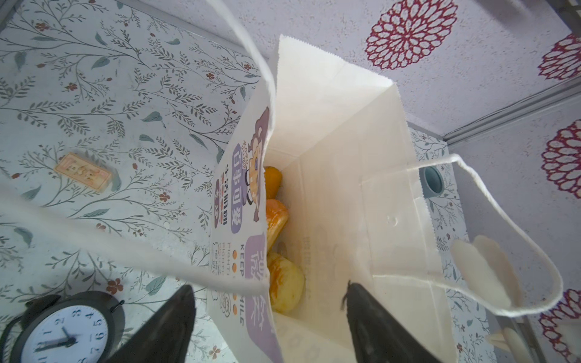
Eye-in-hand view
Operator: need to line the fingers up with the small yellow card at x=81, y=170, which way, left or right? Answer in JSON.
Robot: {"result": "left"}
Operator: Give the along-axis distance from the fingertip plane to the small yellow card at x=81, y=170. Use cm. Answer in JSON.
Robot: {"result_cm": 20.0}
